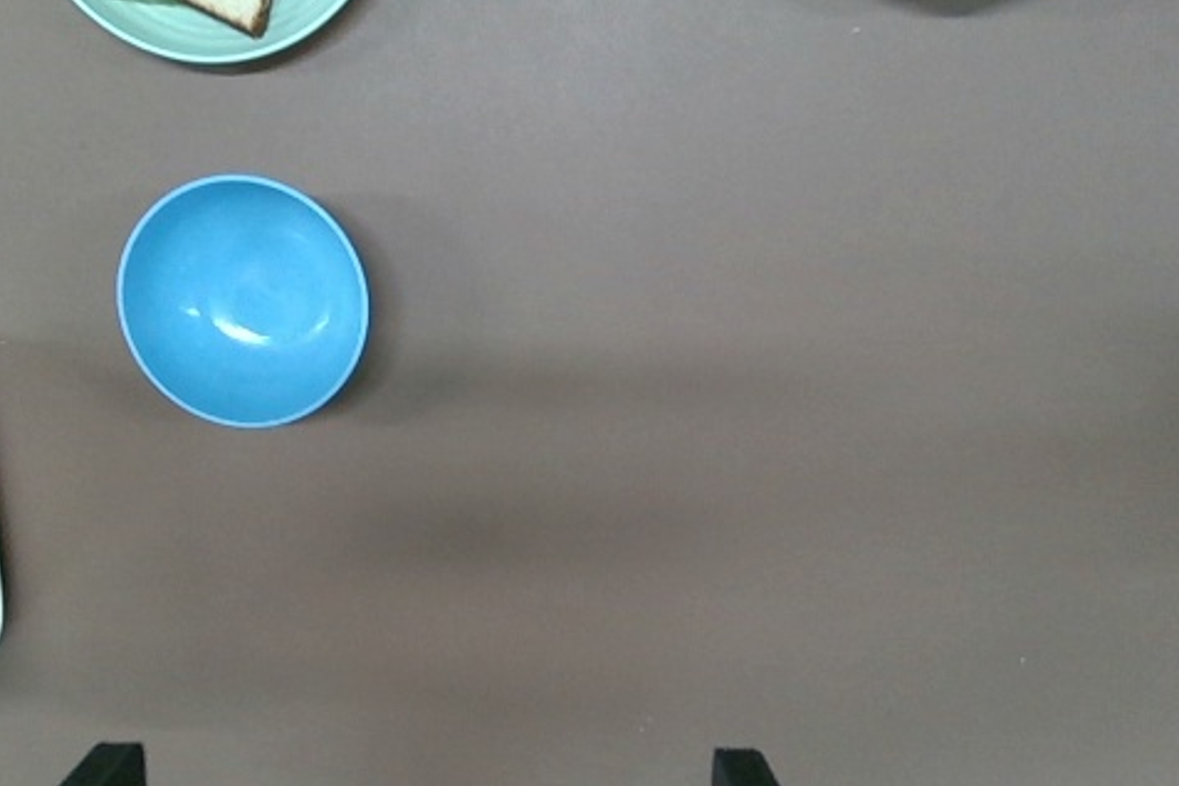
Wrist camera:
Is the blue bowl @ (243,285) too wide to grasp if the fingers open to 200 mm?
No.

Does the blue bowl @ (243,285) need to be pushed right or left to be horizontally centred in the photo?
Right.

